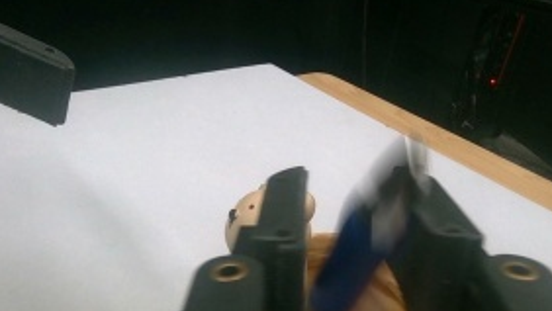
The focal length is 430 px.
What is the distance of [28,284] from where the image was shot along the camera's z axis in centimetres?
22.1

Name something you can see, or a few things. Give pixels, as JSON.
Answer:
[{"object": "blue pen", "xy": [357, 243]}]

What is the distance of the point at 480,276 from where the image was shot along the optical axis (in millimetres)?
66

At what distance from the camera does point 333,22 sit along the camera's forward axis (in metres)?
1.385

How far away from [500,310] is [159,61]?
3.788ft

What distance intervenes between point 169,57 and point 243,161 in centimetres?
87.6

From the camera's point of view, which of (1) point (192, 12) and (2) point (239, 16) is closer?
(1) point (192, 12)

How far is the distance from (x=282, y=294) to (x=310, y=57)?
144.6cm

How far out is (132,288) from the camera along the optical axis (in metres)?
0.225

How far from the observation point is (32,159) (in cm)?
31.9

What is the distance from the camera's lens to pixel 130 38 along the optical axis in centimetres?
105.1

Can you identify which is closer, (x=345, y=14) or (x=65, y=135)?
(x=65, y=135)

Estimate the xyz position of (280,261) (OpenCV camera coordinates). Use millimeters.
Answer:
(1, 18, 71)

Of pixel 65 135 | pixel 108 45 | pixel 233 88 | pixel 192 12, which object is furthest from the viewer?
pixel 192 12

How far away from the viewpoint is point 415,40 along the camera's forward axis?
4.515 feet

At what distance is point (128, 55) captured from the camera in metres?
1.065

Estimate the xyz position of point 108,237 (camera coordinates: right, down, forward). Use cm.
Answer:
(-9.9, 4.9, 25.7)

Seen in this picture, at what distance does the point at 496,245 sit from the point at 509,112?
186.2 cm
